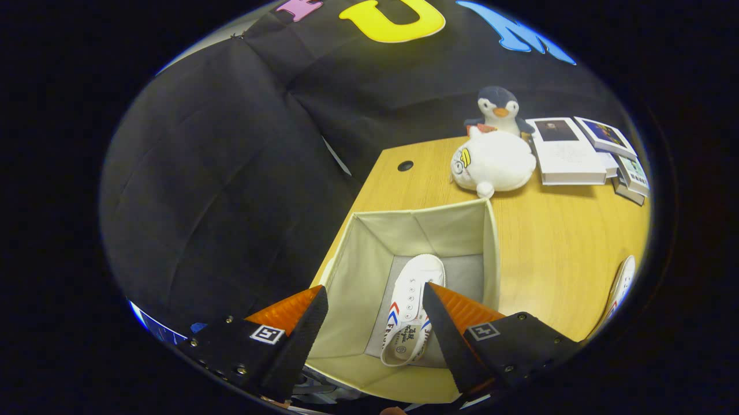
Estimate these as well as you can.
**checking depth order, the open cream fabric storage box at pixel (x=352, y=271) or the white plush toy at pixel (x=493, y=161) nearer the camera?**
The open cream fabric storage box

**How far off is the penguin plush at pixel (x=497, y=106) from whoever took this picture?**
11.4 inches

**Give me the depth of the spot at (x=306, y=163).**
32.4 inches

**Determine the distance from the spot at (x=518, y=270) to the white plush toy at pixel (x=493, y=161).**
9.4 inches

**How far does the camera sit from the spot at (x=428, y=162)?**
22.4 inches

